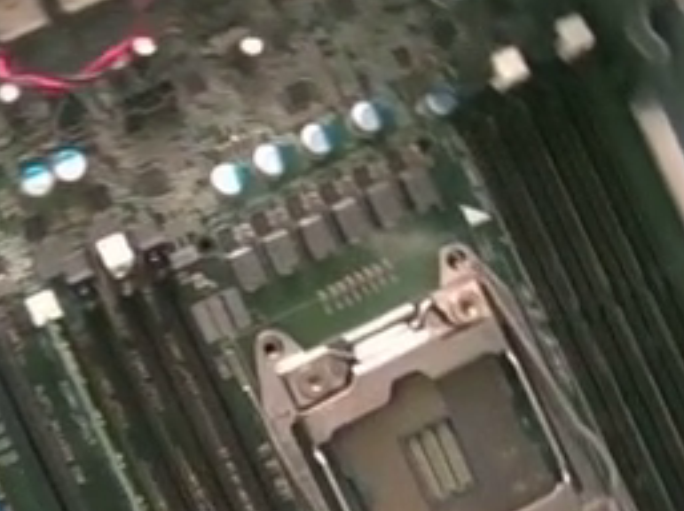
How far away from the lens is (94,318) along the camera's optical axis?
0.878ft

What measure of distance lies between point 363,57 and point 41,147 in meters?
0.091

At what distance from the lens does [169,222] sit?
0.914 feet

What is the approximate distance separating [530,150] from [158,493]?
0.137 metres

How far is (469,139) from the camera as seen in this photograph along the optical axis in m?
0.296

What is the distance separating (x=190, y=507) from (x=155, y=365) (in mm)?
38

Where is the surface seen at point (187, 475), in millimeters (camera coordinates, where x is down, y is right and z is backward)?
(58, -41, -271)

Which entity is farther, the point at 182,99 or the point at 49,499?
the point at 182,99

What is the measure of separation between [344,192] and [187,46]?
0.058 metres

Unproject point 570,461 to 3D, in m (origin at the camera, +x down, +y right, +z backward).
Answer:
(0.057, 0.062, -0.292)

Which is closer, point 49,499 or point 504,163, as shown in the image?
point 49,499

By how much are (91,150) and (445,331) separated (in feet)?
0.350

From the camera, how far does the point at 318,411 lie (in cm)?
27.3

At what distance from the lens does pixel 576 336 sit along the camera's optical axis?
295 mm

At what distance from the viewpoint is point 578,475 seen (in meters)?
0.292

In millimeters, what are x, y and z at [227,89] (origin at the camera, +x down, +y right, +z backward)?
(-45, -31, -286)

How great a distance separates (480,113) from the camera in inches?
11.46

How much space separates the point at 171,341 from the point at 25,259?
4.4 cm

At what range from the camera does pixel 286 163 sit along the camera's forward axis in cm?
28.6

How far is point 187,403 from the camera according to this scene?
267mm

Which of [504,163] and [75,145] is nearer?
[75,145]
